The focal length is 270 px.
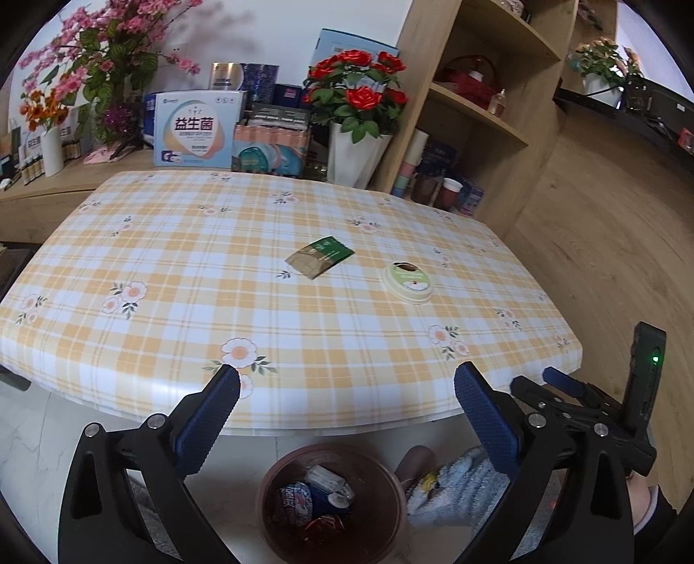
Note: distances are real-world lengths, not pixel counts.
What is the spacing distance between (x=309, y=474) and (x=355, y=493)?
12.3 cm

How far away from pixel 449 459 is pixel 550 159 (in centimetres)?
107.1

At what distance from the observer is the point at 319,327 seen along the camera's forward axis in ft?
1.04

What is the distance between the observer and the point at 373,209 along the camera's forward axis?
612 millimetres

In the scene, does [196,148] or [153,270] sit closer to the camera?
[153,270]

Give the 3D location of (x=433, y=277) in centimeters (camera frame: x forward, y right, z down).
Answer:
(47.0, 16.2, -2.0)

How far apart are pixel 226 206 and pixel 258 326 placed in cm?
28.9

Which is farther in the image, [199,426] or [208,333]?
[208,333]

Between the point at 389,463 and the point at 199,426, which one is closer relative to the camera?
the point at 199,426

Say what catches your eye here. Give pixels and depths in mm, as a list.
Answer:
- packet (319, 256): 404 mm
- table (303, 404): 244 mm
- bin (382, 477): 403 mm

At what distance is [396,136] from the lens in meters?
0.65

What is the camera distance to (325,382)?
265 millimetres

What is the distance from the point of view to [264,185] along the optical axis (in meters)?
0.56

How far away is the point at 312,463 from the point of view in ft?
1.56

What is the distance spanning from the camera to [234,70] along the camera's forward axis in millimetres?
543

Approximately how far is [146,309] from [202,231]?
0.18 meters

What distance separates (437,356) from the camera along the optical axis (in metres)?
0.33

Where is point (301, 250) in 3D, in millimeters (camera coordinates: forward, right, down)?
(405, -68, -58)
